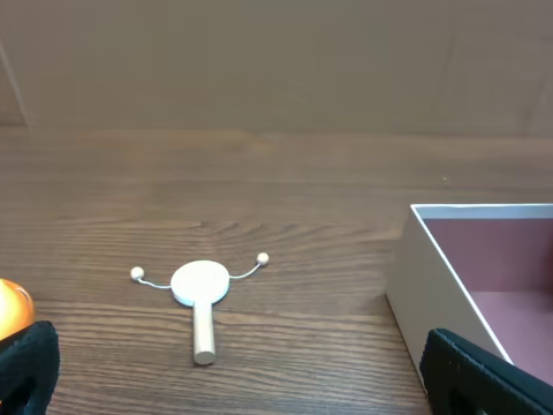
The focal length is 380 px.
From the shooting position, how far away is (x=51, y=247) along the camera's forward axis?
0.358 m

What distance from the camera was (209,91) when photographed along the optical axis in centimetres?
57.6

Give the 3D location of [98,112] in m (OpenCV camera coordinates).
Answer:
(-0.294, -0.157, 0.594)

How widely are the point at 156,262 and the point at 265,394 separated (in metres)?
0.164

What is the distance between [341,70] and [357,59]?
2.7 centimetres

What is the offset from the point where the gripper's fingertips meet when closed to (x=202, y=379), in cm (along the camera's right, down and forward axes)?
(-4.2, 8.5, 15.9)

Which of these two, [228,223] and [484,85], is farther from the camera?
[484,85]

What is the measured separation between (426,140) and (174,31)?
1.346 ft

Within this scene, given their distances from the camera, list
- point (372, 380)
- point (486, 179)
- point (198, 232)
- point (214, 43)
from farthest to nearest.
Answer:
point (214, 43) > point (486, 179) > point (198, 232) > point (372, 380)

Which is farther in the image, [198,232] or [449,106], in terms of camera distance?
[449,106]

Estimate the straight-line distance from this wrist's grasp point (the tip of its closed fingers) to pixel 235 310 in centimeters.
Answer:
21.8

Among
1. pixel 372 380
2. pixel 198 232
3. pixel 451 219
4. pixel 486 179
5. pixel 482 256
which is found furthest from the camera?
pixel 486 179

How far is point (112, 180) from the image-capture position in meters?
0.469

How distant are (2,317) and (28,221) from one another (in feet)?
0.668

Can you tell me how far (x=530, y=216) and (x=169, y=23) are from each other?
49.0 centimetres

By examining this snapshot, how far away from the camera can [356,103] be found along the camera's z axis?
58.6 cm

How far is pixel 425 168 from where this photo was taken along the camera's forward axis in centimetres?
52.0

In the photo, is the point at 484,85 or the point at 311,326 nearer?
the point at 311,326

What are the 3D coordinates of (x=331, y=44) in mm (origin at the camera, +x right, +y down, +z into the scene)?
(77, -231, 539)

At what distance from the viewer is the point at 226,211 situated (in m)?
0.422

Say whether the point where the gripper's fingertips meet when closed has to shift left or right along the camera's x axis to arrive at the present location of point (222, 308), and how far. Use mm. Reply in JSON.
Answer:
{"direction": "left", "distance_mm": 35}

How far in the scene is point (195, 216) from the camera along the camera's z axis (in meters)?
0.411

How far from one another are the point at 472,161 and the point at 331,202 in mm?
236

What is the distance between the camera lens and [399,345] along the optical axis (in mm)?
287

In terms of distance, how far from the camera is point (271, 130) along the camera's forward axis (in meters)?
0.610

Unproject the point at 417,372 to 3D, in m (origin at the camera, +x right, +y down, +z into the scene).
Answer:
(0.098, 0.116, 0.269)

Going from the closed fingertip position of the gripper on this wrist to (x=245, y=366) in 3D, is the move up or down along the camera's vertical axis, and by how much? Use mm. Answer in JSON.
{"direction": "down", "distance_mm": 79}
